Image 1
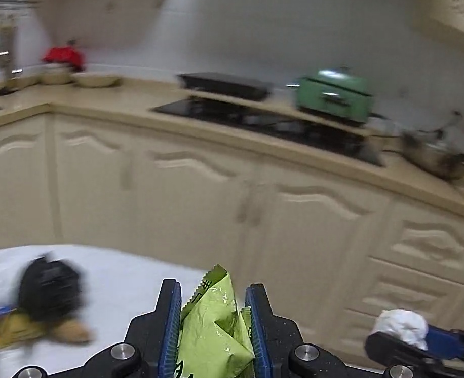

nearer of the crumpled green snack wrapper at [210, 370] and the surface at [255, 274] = The crumpled green snack wrapper at [210, 370].
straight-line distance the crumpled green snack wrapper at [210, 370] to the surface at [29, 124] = 120.1 centimetres.
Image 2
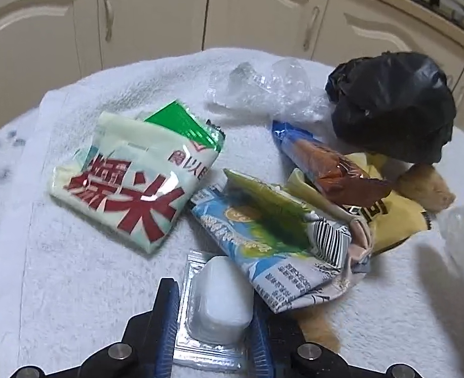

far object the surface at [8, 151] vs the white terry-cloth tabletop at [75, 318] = The surface at [8, 151].
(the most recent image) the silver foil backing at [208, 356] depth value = 10.8 centimetres.
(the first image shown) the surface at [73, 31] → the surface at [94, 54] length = 21.8 centimetres.
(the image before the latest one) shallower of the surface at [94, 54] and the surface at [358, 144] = The surface at [358, 144].
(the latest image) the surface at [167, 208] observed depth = 13.9 centimetres.
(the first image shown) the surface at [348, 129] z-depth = 99.1 centimetres.
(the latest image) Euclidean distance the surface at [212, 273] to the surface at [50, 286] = 7.1 centimetres.
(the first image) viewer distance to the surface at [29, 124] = 99.9 centimetres.
